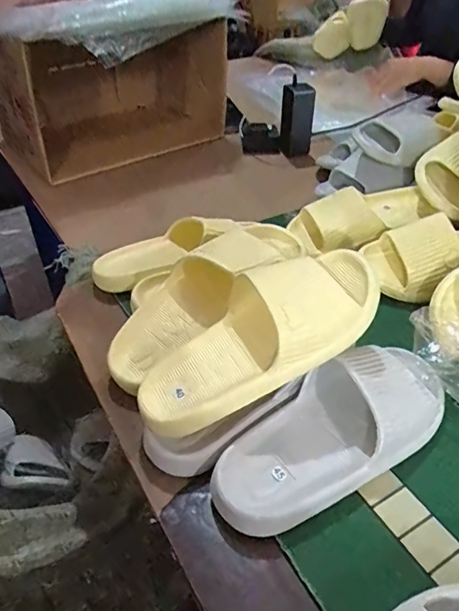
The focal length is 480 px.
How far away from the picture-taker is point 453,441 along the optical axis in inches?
18.03

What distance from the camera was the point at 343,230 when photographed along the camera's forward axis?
2.201 ft

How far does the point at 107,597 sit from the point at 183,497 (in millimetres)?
302

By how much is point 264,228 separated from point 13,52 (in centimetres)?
51.7

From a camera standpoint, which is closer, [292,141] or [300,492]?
[300,492]

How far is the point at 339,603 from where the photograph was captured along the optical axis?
1.146 ft

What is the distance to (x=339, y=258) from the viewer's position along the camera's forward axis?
19.11 inches

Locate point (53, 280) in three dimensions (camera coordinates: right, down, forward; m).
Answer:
(-0.296, -0.042, 0.815)

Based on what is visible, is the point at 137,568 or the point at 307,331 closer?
the point at 307,331

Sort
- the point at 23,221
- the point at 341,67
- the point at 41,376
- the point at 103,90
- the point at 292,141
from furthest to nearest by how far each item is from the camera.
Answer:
the point at 23,221 → the point at 341,67 → the point at 103,90 → the point at 292,141 → the point at 41,376

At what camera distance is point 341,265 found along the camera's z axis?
0.477 m

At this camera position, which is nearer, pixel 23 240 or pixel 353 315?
pixel 353 315

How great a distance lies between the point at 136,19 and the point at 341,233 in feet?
1.690

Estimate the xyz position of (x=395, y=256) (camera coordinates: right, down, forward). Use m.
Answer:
(0.216, -0.063, 0.629)

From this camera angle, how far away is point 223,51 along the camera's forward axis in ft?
3.284

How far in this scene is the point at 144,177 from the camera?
1030 mm

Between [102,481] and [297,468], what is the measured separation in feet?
1.290

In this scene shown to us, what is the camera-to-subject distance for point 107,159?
3.797 ft

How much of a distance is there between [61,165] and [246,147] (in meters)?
0.395

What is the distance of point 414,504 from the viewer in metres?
0.411

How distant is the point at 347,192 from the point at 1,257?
2018 millimetres

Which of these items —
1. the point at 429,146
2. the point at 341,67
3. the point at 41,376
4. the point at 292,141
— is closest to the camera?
the point at 429,146

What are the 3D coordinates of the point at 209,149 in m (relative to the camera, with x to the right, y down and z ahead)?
(-0.044, -0.349, 1.085)
